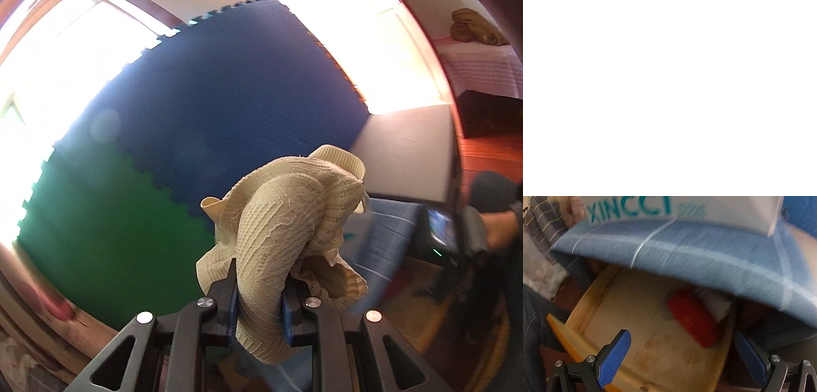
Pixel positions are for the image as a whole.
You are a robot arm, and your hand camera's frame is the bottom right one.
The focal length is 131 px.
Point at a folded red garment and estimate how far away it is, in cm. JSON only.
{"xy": [694, 319], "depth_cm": 24.3}
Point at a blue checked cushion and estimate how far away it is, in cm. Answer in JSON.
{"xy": [704, 261], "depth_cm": 9.3}
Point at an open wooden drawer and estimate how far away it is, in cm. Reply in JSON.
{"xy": [649, 389], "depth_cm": 16.4}
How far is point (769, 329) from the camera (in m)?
0.155
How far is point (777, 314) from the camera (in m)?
0.142
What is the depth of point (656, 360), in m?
0.255
